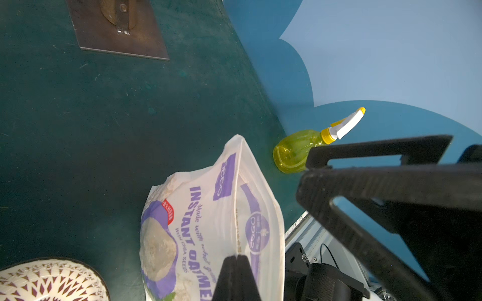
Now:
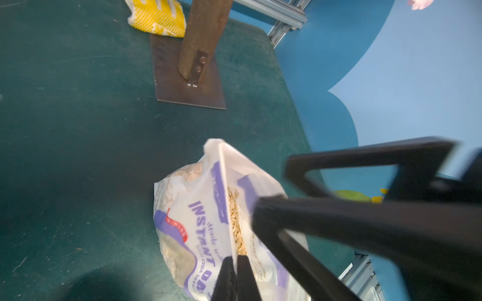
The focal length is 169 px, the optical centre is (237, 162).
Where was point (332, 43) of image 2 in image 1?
out of view
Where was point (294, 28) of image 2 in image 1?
out of view
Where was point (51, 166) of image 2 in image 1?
out of view
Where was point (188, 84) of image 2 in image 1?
[118, 31]
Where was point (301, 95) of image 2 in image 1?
[255, 46]
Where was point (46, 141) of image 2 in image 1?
out of view
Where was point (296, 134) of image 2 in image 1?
[252, 86]
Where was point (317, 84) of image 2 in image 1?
[268, 32]
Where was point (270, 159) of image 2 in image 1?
[226, 110]
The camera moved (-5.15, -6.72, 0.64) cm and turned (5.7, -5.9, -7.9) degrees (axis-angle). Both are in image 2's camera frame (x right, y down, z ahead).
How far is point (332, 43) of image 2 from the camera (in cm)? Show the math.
Match in image 1: out of view, so can't triangulate
Depth by eye ~ 44.5 cm
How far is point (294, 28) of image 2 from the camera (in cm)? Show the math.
Match in image 1: out of view, so can't triangulate
Depth by eye ~ 50.2 cm
